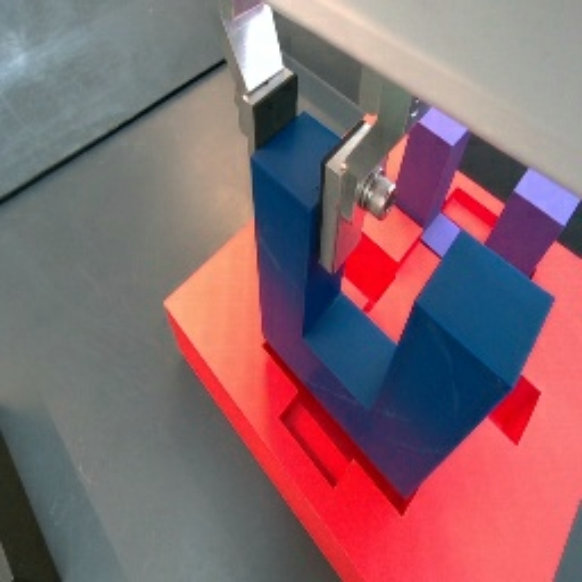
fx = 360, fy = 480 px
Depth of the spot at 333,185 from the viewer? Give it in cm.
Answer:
approximately 11.6 cm
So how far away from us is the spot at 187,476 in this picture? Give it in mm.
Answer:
approximately 235 mm
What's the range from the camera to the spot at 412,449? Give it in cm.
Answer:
approximately 14.7 cm
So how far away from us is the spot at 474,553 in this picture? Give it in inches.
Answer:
approximately 6.7 in
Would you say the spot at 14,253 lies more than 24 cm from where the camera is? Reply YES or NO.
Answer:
YES
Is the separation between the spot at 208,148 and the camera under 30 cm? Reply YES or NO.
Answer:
NO
